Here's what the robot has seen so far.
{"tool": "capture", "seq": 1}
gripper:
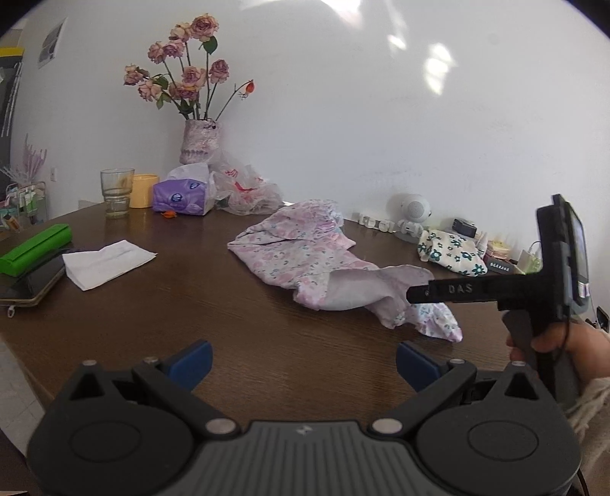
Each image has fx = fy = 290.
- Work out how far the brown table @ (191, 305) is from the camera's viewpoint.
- It's 30.9 centimetres away.
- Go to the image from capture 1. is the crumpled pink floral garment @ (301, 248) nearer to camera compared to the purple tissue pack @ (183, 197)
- yes
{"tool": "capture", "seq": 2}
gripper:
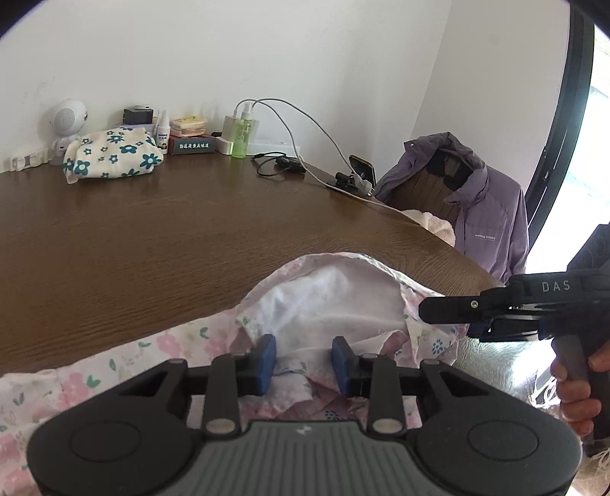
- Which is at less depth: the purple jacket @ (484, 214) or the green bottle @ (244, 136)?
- The green bottle is in front.
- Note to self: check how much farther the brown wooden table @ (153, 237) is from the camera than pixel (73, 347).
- Approximately 12.0 centimetres.
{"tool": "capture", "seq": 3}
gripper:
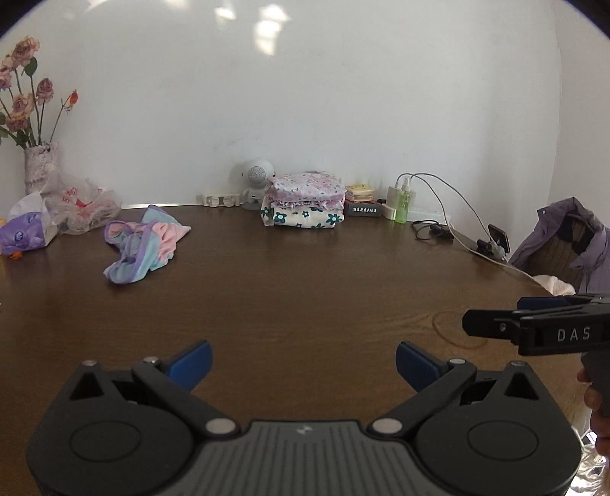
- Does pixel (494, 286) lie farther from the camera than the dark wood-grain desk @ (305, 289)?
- yes
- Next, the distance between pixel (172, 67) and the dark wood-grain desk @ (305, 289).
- Roughly 70.5 centimetres in a straight line.
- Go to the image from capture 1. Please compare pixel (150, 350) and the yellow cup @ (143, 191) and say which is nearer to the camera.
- The nearer one is pixel (150, 350).
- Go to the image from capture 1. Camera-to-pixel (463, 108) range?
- Roughly 61.6 centimetres.
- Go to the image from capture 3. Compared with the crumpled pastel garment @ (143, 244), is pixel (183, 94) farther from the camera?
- yes
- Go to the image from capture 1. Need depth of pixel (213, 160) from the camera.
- Pixel (213, 160) sits about 71.5 centimetres away.
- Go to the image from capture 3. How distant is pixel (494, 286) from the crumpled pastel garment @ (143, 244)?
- About 57.7 centimetres.
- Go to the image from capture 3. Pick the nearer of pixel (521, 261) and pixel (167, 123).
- Pixel (167, 123) is closer.
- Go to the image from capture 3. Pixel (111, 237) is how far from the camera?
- About 46.6 centimetres.
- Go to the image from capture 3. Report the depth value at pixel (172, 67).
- Maybe 54.5 centimetres.
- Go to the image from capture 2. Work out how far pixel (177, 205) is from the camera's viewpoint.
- Approximately 31.9 centimetres.
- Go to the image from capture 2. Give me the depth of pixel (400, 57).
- Its depth is about 80.9 centimetres.
